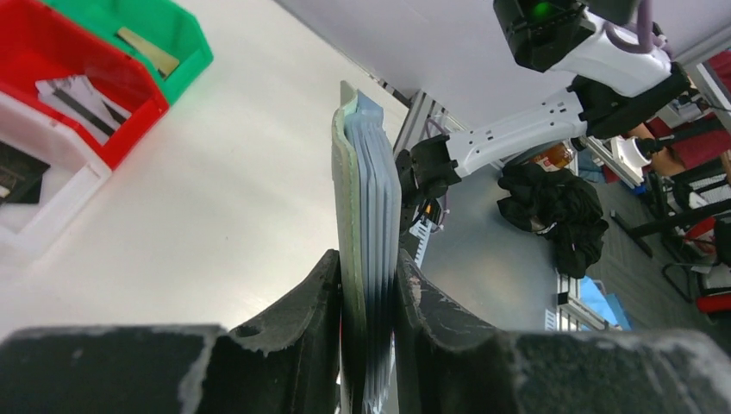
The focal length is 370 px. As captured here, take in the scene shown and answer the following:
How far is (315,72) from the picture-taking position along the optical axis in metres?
0.718

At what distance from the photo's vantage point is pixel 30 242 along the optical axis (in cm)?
36.2

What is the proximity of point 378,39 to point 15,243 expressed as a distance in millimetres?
711

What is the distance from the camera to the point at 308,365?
2.72 inches

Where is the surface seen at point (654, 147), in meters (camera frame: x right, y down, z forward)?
(0.986, -0.213, 1.285)

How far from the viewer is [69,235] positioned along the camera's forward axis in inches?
16.15

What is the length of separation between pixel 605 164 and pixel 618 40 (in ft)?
3.712

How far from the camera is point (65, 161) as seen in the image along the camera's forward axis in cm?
41.5

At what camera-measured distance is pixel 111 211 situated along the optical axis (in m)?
0.441

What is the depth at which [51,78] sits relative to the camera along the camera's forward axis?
462 millimetres

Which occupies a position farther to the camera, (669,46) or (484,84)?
(484,84)

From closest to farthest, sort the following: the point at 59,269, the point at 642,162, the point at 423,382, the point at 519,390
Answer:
the point at 519,390
the point at 423,382
the point at 59,269
the point at 642,162

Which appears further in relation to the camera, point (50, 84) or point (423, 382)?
point (50, 84)

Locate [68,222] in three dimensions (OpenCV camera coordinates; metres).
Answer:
(-0.339, 0.016, 0.413)

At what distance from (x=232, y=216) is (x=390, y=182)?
461 mm

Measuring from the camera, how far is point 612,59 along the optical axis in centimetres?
39.4

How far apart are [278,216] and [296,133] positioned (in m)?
0.159
